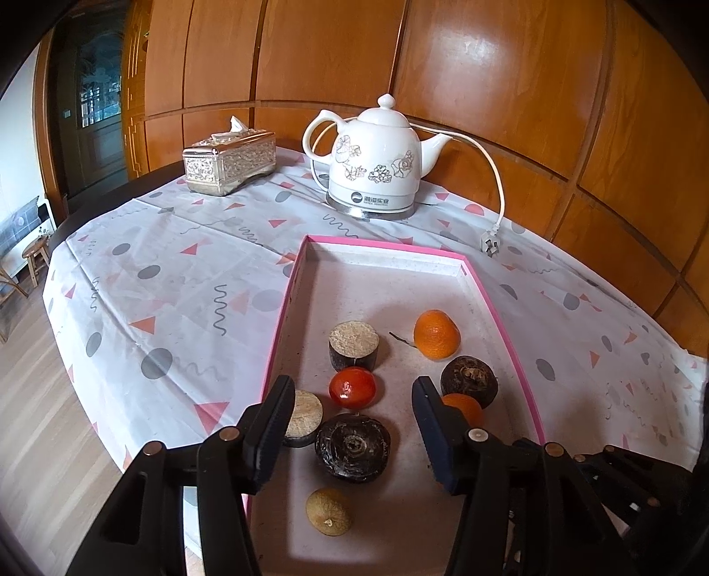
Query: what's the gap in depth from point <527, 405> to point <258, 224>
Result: Point <258, 224> is farther by 19.0 cm.
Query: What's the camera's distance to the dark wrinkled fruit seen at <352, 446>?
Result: 13.6 cm, roughly.
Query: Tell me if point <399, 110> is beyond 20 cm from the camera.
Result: yes
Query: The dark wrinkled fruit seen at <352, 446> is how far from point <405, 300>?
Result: Close to 16.6 cm.
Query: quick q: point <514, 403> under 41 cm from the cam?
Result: yes
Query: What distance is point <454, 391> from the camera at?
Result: Roughly 17.8 cm from the viewpoint.
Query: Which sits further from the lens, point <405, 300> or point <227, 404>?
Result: Looks like point <405, 300>.
